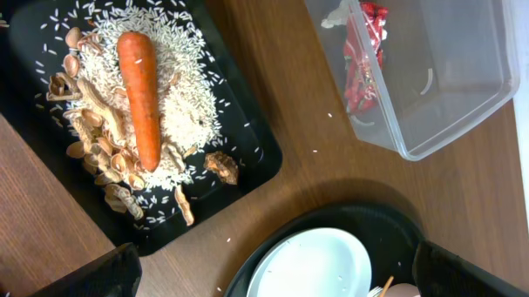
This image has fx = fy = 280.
1. What's the distance from my viewpoint to the brown chunk at <220, 165> (m)? Number only.
0.306
2. Q: how far are the fingertips from the carrot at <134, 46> (m)? Number only.
0.239
3. Is it a move to the right to line the TCP up with the brown chunk at <220, 165>? Answer yes or no.
No.
